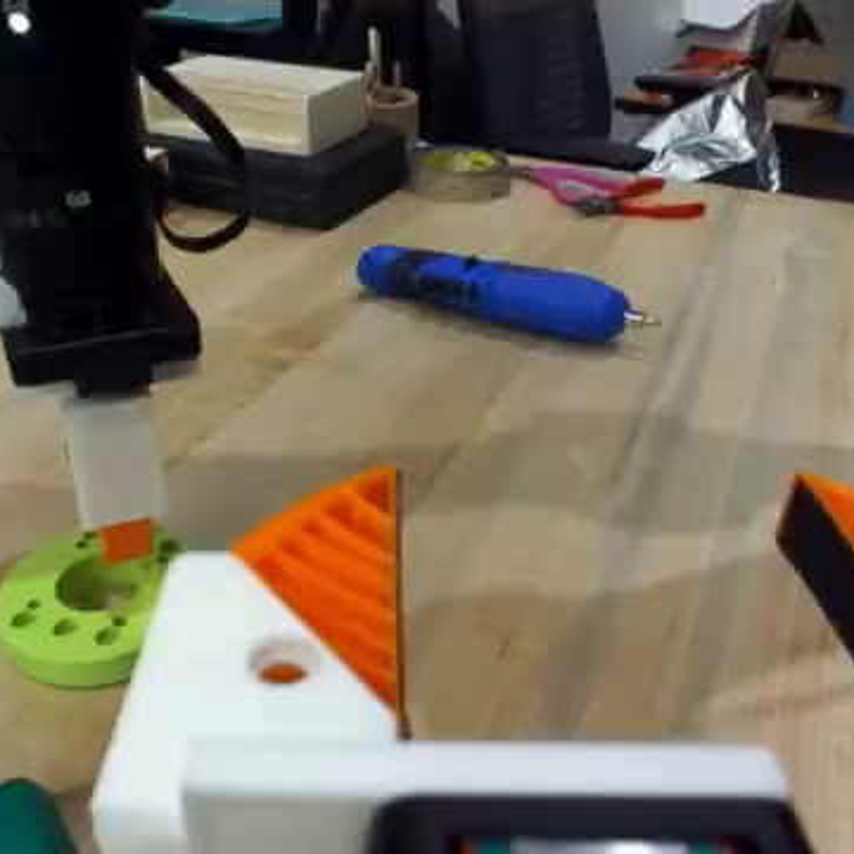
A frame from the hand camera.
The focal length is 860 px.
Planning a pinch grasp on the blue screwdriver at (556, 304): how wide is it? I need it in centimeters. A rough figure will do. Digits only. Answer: 4
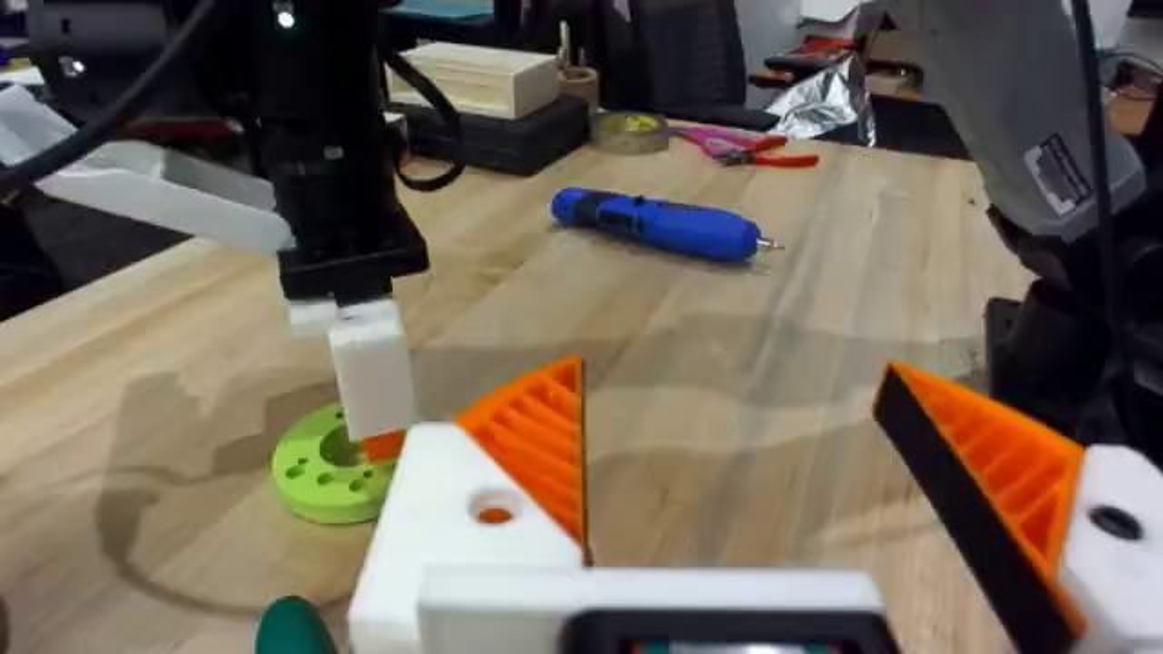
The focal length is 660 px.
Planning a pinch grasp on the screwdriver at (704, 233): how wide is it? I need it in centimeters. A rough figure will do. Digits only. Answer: 4
